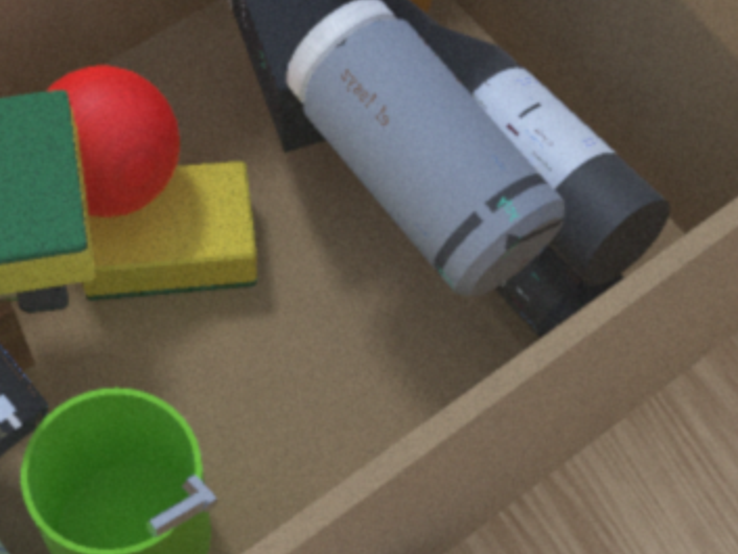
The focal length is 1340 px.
The camera's distance to the spot at pixel [348, 542] comes out to 56.2 cm.
The camera is separated from the sponge at [13, 195] by 65.5 cm.
Between the spot at pixel [208, 3] and the spot at pixel [266, 496], the one closer to the camera is the spot at pixel [266, 496].
The straight-line distance between the spot at pixel [348, 542] and the sponge at [13, 195] is 24.3 cm.
The range from the camera to the spot at pixel [203, 417] is 76.8 cm.
From the spot at pixel [107, 371] to the spot at pixel [93, 295] it is 4.8 cm.
From the viewpoint of this photo, the spot at pixel [107, 371] is 77.8 cm away.
Measured from the camera, the spot at pixel [488, 93] is 74.5 cm away.
